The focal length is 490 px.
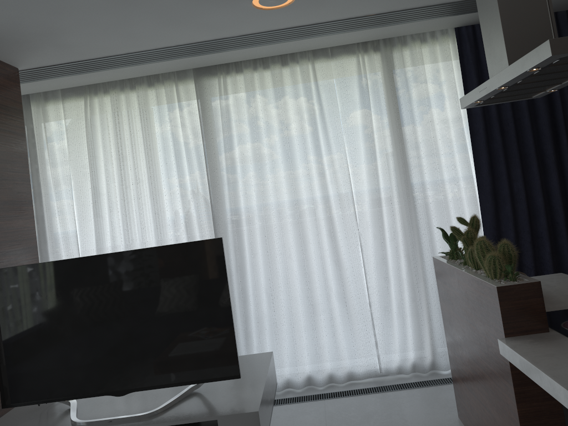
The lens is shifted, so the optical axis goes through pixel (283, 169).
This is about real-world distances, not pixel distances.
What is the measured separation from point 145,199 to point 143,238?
0.31 meters

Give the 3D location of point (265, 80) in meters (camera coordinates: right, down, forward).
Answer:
(-0.15, -0.71, 3.90)

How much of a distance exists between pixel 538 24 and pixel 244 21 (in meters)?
1.62

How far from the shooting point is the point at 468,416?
269cm

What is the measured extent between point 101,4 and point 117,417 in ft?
6.69

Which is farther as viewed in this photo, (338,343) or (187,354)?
(338,343)

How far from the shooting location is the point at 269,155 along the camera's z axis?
383 cm

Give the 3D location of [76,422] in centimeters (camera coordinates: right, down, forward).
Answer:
(-100, 121, 235)

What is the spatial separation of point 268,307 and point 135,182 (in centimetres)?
143

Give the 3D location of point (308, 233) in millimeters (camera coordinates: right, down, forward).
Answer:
(187, 497, 3803)

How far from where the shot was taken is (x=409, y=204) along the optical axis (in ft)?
12.2

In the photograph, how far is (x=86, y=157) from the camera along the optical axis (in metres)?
3.97

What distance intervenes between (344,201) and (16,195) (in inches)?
88.8

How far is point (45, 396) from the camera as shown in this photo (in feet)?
8.13

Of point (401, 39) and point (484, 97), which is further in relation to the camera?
point (401, 39)

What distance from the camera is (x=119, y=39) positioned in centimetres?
300

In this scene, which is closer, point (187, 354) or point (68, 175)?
point (187, 354)

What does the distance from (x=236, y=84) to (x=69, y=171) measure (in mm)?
1512

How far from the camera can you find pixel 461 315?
2.54 m

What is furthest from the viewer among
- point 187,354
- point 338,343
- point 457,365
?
point 338,343

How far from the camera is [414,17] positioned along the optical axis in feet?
11.0

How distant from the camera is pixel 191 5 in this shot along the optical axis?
105 inches

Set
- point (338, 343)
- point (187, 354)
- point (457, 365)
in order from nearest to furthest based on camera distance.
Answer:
1. point (187, 354)
2. point (457, 365)
3. point (338, 343)
